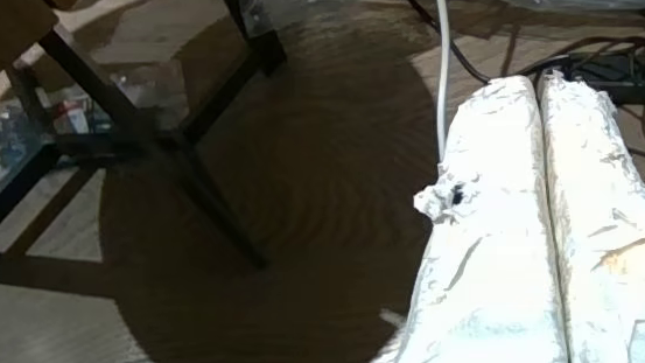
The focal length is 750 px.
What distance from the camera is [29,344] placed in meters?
0.758

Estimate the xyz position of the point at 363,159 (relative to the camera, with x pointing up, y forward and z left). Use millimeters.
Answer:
(22, 755, -43)

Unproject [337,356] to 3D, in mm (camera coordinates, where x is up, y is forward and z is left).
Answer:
(-154, 687, -16)

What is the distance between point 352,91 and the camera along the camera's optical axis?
0.787m

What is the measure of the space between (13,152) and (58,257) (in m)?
0.118

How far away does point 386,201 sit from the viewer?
0.733 m

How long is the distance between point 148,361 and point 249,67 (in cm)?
29.2

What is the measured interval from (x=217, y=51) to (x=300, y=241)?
23.9cm

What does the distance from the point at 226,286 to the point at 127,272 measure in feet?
0.321

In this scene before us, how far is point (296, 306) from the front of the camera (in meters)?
0.713

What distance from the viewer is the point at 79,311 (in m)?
0.761

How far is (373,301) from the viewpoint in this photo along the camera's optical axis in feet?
2.289

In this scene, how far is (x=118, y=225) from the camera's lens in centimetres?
78.6

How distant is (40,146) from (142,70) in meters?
0.131

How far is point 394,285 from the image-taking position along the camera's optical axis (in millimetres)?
699

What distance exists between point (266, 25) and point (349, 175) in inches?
6.42

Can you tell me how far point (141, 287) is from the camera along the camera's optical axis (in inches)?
29.75

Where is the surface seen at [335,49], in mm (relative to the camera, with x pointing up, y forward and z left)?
(140, 811, -16)
